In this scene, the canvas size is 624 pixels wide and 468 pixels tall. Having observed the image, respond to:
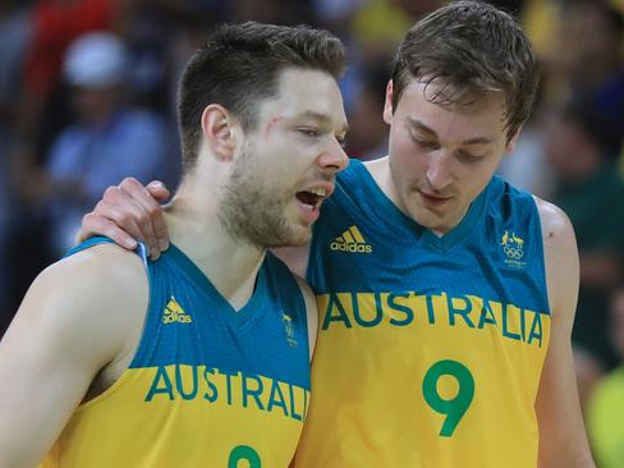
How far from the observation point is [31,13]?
23.6 meters

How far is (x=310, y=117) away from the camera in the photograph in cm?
883

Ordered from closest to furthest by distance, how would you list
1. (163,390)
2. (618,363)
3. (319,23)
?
(163,390) → (618,363) → (319,23)

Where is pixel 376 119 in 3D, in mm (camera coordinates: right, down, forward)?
(392, -695, 19436)

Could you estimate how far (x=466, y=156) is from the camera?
898 centimetres

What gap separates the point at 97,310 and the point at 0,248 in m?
14.4

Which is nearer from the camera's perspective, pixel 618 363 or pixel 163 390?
pixel 163 390

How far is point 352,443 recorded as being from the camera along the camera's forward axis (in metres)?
9.08

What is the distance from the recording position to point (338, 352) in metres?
9.22

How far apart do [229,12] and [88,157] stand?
2.35 meters

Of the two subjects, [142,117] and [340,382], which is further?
[142,117]

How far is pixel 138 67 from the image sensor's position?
2216cm

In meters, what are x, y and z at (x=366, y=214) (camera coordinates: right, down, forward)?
(0.16, -0.06, 9.41)

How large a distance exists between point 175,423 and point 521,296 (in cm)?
148

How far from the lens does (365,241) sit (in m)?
9.34

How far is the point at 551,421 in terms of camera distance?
988 centimetres

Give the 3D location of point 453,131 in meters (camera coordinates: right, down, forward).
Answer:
(0.39, -0.28, 8.83)

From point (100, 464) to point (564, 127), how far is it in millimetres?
10121

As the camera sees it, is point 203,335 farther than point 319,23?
No

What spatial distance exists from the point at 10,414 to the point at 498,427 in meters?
1.78

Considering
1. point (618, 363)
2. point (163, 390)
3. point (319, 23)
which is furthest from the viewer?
point (319, 23)

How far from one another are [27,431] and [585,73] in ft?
38.9

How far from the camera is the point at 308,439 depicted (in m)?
9.20
